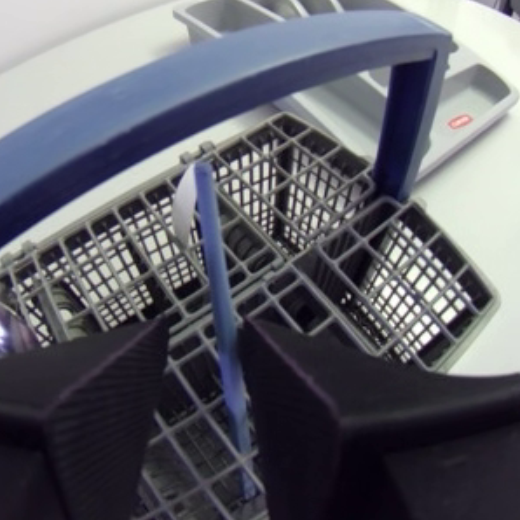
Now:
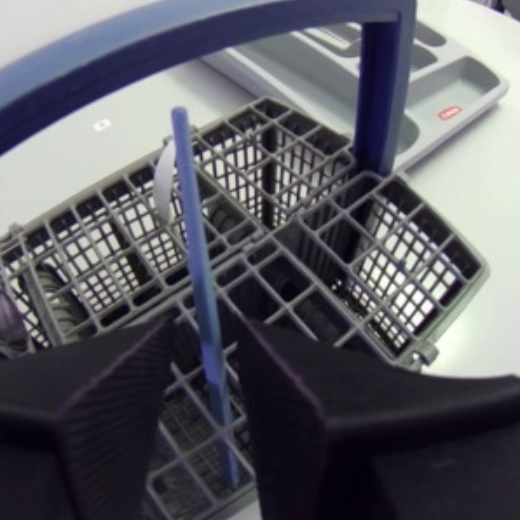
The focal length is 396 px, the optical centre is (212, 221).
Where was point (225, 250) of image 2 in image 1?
[246, 278]
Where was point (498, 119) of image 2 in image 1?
[508, 129]
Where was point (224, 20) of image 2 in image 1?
[271, 74]
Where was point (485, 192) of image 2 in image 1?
[494, 205]
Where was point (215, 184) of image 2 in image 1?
[233, 205]
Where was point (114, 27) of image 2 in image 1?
[155, 80]
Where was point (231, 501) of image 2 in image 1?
out of view
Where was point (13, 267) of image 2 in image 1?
[26, 284]
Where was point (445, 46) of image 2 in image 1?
[457, 53]
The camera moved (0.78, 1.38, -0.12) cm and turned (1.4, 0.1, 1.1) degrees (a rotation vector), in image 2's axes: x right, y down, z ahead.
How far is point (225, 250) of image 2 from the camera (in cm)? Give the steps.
In image 1: (246, 278)
Lens distortion: small
With the camera's turn undone = (246, 278) rotated by (-1.4, -0.1, -1.1) degrees = (247, 287)
Parallax in y = 287 - 250 = 37 px
Pixels from centre = 287 - 221 = 66 px
Depth = (focal length × move down - pixels from centre × move ahead) / parallax = (396 × 1.38 - 66 × (-0.12)) / 37 = (546.48 - (-7.92)) / 37 = 554.4 / 37 = 15.0 cm
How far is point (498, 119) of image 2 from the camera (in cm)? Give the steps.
In image 1: (508, 129)
Lens distortion: too large to triangulate
Depth ≈ 36.5 cm
